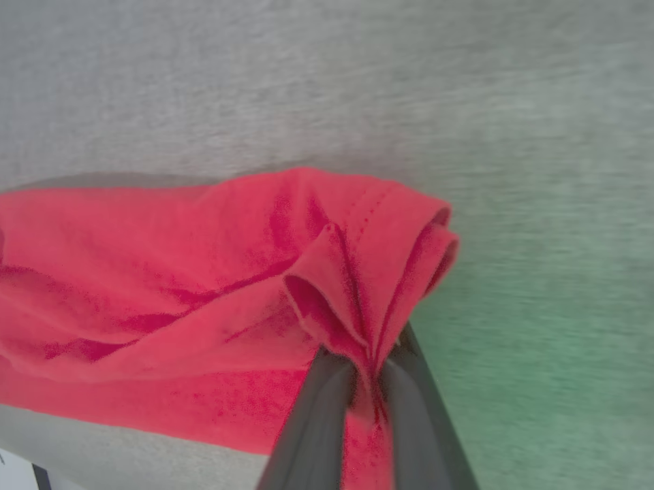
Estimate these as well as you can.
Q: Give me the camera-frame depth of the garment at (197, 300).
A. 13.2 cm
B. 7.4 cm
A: A
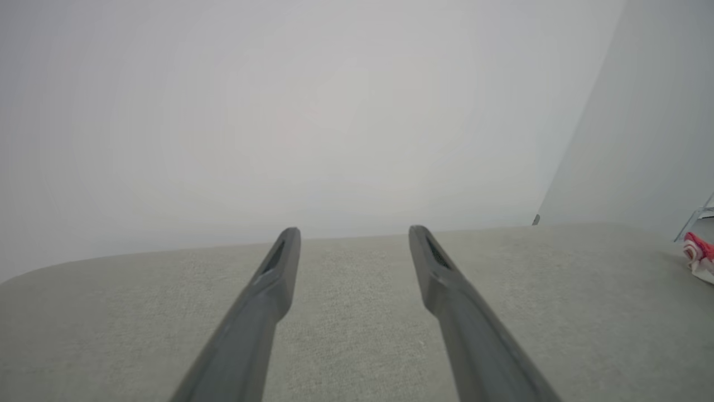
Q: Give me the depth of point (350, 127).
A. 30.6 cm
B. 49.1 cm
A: B
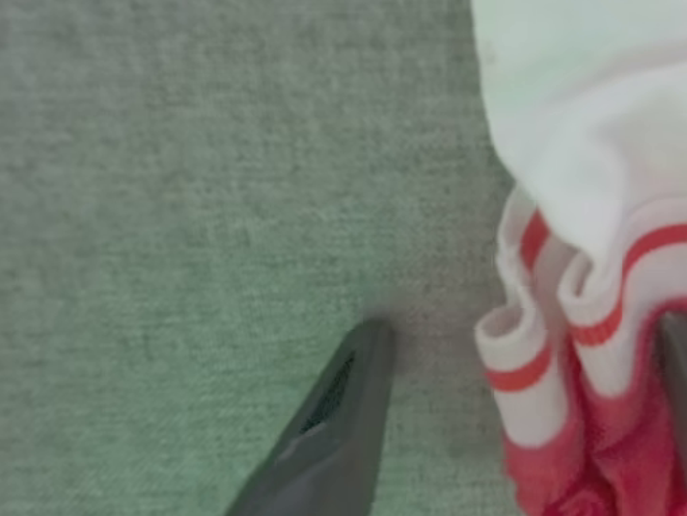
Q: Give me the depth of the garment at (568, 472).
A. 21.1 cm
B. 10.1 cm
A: B
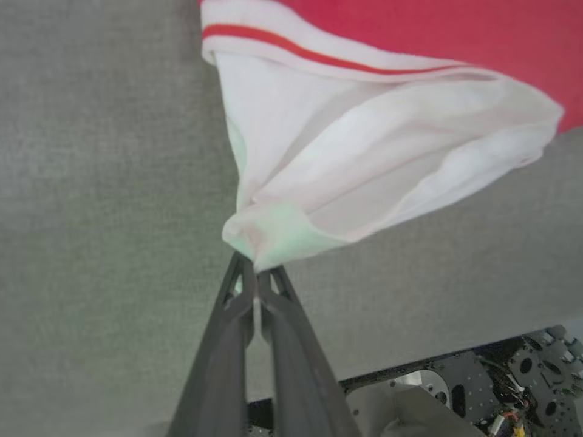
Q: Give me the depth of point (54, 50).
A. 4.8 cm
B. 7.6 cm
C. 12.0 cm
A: C
